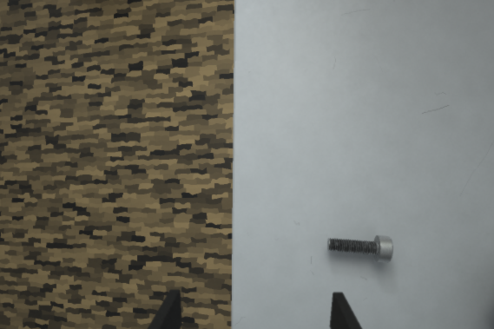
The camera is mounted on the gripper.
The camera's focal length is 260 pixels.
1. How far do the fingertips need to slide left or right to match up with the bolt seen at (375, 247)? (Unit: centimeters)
right by 8 cm
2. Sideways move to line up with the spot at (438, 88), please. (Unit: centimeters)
right by 13 cm
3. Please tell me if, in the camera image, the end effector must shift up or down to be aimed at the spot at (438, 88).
up
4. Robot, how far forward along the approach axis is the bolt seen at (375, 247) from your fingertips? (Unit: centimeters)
around 6 cm
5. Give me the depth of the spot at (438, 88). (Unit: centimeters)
around 20 cm
